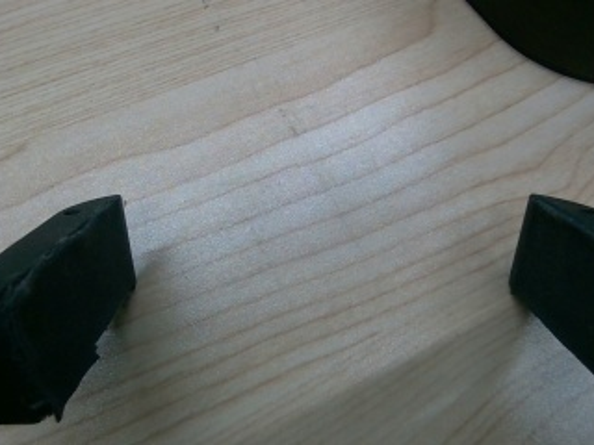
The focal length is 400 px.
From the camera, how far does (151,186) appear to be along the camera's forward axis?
0.106 m

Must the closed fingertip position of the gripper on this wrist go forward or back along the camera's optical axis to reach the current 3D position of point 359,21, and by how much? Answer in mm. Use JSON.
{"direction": "forward", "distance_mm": 19}

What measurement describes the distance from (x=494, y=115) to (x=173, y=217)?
9.5cm

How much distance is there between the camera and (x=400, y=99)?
0.389 ft

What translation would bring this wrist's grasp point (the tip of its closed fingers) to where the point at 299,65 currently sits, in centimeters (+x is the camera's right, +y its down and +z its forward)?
(-0.9, -5.0, 1.1)

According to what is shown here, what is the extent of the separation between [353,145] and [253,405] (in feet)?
0.232

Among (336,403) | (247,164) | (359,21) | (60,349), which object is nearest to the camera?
(60,349)

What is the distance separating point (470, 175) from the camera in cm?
10.9

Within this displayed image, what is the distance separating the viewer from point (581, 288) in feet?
0.229

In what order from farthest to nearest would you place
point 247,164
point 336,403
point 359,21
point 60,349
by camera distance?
point 359,21, point 247,164, point 336,403, point 60,349

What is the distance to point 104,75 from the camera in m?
0.120

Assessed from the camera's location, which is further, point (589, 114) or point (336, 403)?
point (589, 114)

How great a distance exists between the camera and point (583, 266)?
6.9 centimetres

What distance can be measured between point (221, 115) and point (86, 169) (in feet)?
0.129

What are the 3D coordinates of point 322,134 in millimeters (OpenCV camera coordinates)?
(7, -25, 113)

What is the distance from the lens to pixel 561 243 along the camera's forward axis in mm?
73

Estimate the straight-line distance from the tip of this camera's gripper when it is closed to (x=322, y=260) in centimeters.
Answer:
1.5

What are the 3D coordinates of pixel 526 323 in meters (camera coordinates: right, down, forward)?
(0.054, 0.024, 0.094)

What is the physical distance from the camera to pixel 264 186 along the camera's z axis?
0.351 feet

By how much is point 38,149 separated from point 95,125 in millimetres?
16

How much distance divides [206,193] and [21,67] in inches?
2.88

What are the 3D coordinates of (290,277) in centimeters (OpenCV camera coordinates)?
(-0.2, 1.3, 9.8)

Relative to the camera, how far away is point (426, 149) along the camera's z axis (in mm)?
112

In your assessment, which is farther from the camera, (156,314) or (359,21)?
(359,21)

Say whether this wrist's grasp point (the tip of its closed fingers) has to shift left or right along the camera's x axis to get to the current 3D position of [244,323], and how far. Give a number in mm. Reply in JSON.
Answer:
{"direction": "left", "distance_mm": 22}

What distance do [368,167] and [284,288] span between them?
1.57 inches

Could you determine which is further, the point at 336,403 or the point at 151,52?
the point at 151,52
